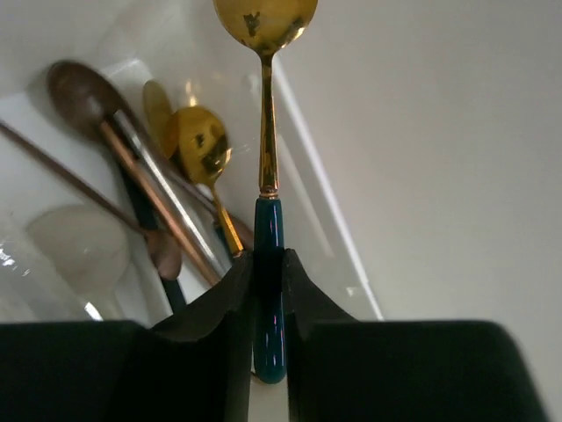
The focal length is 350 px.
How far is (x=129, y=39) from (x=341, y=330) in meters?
0.198

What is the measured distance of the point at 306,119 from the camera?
31.2cm

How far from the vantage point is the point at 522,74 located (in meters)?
0.207

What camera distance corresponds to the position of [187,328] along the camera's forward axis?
71 mm

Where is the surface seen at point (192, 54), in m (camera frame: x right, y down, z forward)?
(-0.050, -0.088, 0.191)

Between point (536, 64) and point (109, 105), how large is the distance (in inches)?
9.51

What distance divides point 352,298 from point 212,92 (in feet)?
0.525

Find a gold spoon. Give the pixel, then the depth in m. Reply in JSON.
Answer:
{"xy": [270, 224], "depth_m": 0.133}

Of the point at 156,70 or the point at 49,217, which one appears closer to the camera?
the point at 49,217

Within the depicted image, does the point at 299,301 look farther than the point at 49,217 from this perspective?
No

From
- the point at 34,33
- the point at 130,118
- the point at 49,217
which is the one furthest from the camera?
the point at 130,118

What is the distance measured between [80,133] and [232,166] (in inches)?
3.46

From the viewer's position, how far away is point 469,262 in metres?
0.306

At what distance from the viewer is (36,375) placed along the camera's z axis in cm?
3.1

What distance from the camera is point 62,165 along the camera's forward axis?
178 millimetres

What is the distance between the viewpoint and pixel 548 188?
0.236m

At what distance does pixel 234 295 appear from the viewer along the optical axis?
0.094 metres

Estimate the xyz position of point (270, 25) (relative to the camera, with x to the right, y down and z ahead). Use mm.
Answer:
(-4, -63, 115)
